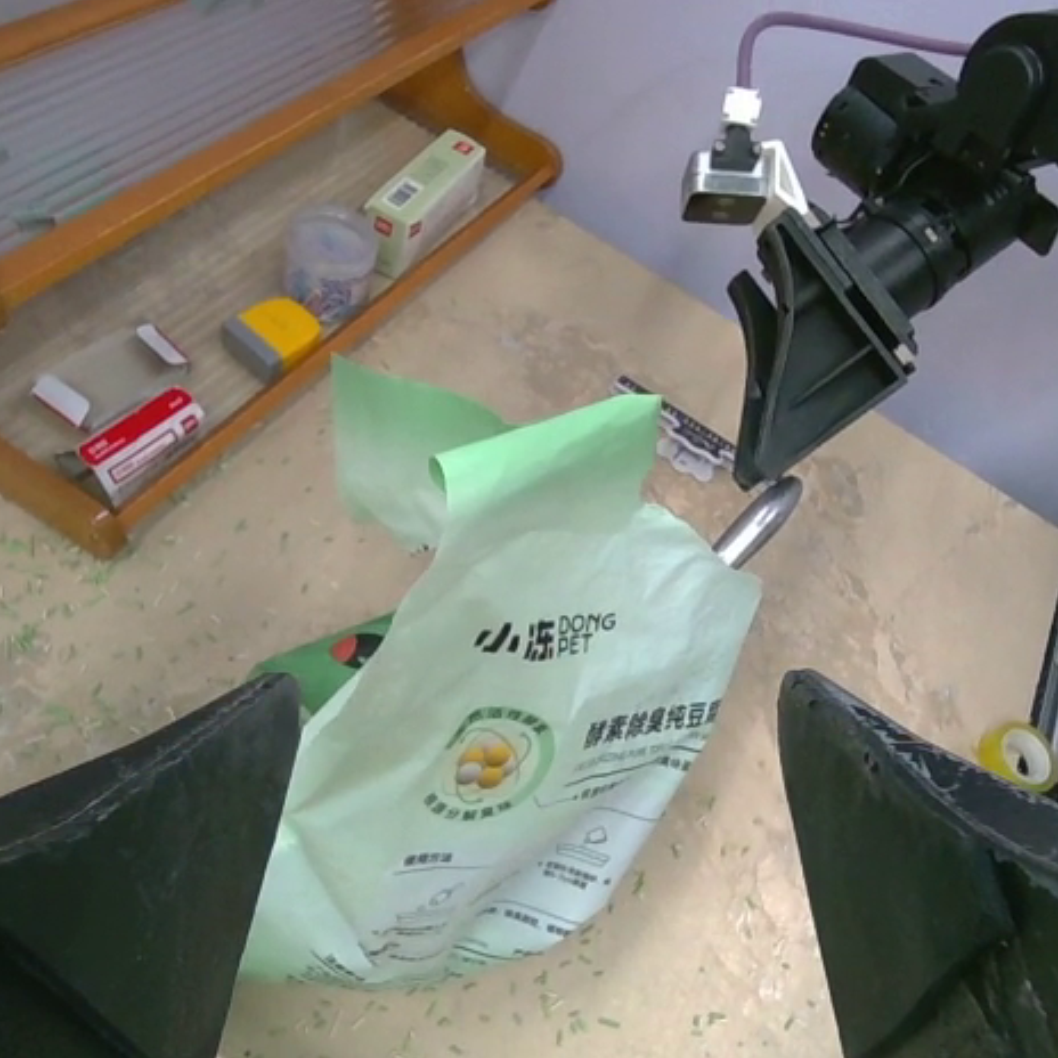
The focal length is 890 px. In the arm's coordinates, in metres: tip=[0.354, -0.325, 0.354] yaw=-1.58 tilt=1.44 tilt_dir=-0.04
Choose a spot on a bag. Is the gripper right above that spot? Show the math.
Bag: pixel (532, 742)
Where the gripper would land: (408, 947)
Gap right in the picture ≈ 0.029 m
Gap up in the picture ≈ 0.050 m
Picture right, in the arm's axes = (cos(yaw), sin(yaw)) = (cos(-1.58), sin(-1.58)) = (-0.009, -1.000)
Picture up, in the arm's axes = (-sin(yaw), cos(yaw)) = (1.000, -0.009)
Move = gap right · picture right + gap up · picture up = 0.029 · (-0.009, -1.000) + 0.050 · (1.000, -0.009) = (0.050, -0.029) m
Goal = tip + move = (0.354, -0.325) + (0.050, -0.029) = (0.404, -0.354) m
Distance to move = √(0.050² + (-0.029)²) = 0.058 m
Lined up (within 0.02 m)? 0.058 ≥ 0.02, so no
